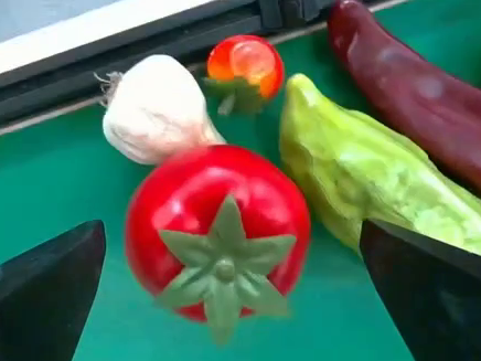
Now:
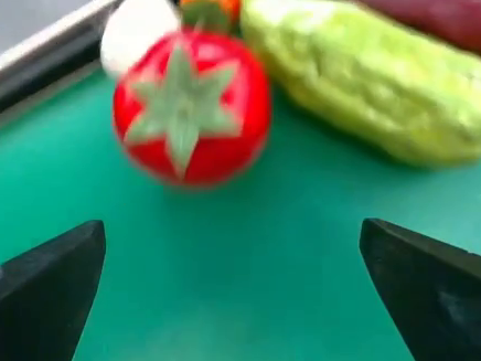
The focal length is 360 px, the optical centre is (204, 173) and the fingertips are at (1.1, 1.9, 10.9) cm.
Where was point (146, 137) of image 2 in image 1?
[180, 296]
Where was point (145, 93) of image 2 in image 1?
[180, 242]
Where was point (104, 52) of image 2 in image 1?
[109, 122]
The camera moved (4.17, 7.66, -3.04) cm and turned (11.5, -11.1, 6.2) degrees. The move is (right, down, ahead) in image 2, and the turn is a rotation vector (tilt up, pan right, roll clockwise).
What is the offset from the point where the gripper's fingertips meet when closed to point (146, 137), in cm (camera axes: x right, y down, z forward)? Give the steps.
Same point in image 1: (180, 296)
Lens distortion: small
With the camera's turn undone = (180, 296) rotated by (-11.5, 11.1, -6.2) degrees = (270, 384)
Disparity in y = 384 - 137 = 247 px
Pixels from centre = 384 - 173 = 211 px
Depth = (focal length * move down - pixels from centre * move ahead) / disparity = (360 * 7.66 - 211 * (-3.04)) / 247 = (2757.6 - (-641.44)) / 247 = 3399.04 / 247 = 13.8 cm
Right of the camera = (x - centre x) * depth / focal length = (146 - 204) * 13.8 / 360 = -2.2 cm
Down from the camera = (y - centre y) * depth / focal length = (137 - 173) * 13.8 / 360 = -1.4 cm
From the fingertips = (right, down, depth) - fingertips = (-2.2, -1.4, 13.8) - (1.1, 1.9, 10.9) = (-3.3, -3.3, 2.9) cm
Between the fingers? no
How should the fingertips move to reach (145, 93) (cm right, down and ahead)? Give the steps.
Same point in image 1: (180, 242)
Lens distortion: small
With the camera's turn undone = (180, 242) rotated by (-11.5, 11.1, -6.2) degrees = (263, 320)
Disparity in y = 320 - 93 = 227 px
Pixels from centre = 320 - 173 = 147 px
Depth = (focal length * move down - pixels from centre * move ahead) / disparity = (360 * 7.66 - 147 * (-3.04)) / 227 = (2757.6 - (-446.88)) / 227 = 3204.48 / 227 = 14.1 cm
Right of the camera = (x - centre x) * depth / focal length = (145 - 204) * 14.1 / 360 = -2.3 cm
Down from the camera = (y - centre y) * depth / focal length = (93 - 173) * 14.1 / 360 = -3.1 cm
From the fingertips = (right, down, depth) - fingertips = (-2.3, -3.1, 14.1) - (1.1, 1.9, 10.9) = (-3.4, -5.0, 3.2) cm
Between the fingers? no
